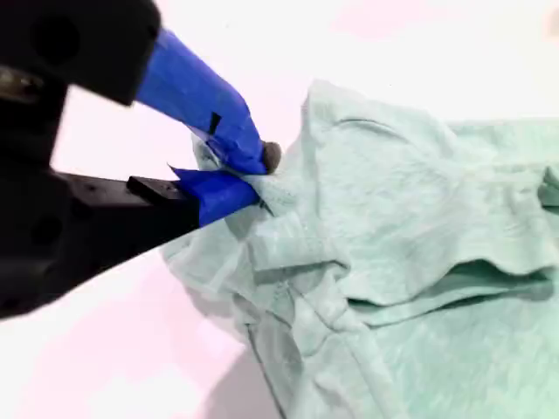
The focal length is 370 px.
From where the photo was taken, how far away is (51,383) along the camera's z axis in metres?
0.209

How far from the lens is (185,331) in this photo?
6.75 inches

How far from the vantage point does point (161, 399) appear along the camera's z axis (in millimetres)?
161

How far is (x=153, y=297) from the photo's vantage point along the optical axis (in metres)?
0.197

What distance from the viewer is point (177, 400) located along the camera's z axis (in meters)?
0.156

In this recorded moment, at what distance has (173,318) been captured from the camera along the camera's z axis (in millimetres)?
180

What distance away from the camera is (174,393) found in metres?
0.158

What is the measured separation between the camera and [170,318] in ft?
0.593

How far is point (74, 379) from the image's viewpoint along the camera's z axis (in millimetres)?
200
